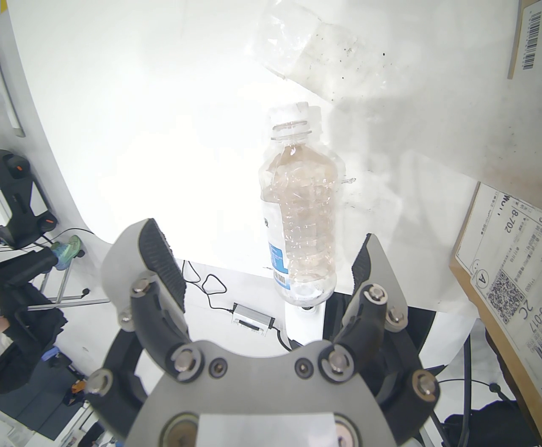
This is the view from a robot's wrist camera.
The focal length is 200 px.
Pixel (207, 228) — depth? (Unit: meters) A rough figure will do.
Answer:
Roughly 0.27 m from the viewpoint.
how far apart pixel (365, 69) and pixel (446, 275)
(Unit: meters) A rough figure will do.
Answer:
Roughly 0.22 m.
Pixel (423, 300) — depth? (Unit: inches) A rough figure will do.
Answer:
Roughly 9 in.
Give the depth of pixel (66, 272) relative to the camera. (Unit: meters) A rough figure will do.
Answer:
Approximately 1.53 m.
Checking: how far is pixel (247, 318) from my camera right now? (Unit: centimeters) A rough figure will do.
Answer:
It's 130 cm away.
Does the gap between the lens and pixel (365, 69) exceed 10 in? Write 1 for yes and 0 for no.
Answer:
0
